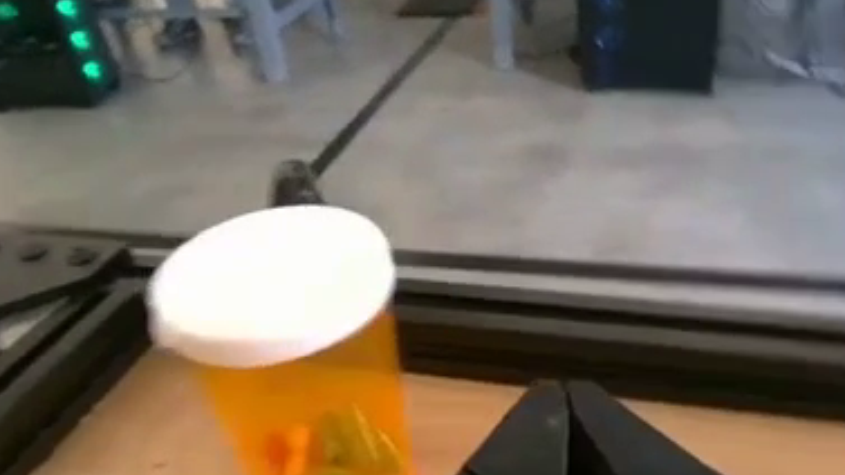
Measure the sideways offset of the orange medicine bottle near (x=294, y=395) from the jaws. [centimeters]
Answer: Left by 4.7cm.
